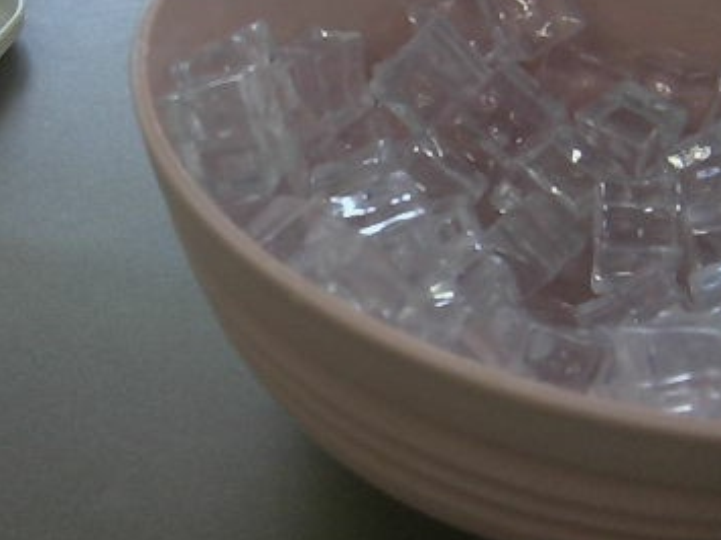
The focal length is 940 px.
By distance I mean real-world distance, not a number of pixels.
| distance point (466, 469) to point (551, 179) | 108 millimeters |
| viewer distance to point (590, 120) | 251 millimeters |
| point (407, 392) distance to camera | 141 millimeters |
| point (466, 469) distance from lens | 151 millimeters |
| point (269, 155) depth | 200 millimeters |
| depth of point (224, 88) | 206 millimeters |
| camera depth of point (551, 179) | 240 millimeters |
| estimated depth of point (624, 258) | 226 millimeters |
